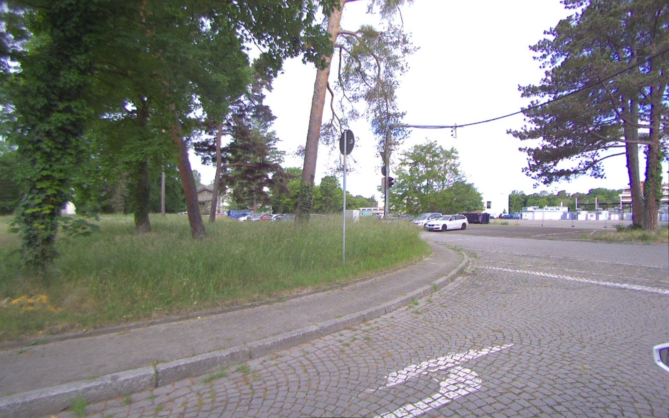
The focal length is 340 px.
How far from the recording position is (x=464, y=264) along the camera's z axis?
422 inches

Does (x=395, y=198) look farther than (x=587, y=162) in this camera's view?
Yes

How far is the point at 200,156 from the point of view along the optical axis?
3063 cm

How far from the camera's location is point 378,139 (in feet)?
54.1

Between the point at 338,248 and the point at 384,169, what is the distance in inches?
473

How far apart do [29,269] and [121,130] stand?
13394 millimetres

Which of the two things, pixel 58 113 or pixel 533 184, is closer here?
pixel 58 113

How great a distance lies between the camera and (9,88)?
15.9 ft

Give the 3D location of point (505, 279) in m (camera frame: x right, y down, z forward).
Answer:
(3.96, 1.54, 8.09)

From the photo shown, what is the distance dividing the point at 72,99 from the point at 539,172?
31639 millimetres

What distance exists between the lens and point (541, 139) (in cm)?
2629

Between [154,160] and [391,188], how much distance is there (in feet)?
101

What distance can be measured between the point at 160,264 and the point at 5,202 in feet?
7.55

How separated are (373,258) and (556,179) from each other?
2733 centimetres

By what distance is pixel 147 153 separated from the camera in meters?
13.9

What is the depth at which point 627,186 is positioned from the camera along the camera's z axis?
956 inches

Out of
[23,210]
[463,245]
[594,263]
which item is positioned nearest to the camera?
[23,210]

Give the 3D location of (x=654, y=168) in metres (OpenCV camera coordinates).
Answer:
(20.80, -2.74, 22.47)

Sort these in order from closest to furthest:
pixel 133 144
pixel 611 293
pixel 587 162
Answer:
pixel 611 293, pixel 133 144, pixel 587 162

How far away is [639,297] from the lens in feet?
20.6

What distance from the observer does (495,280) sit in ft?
26.3

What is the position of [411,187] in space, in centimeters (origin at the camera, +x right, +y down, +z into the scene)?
(842, -258, 3882)
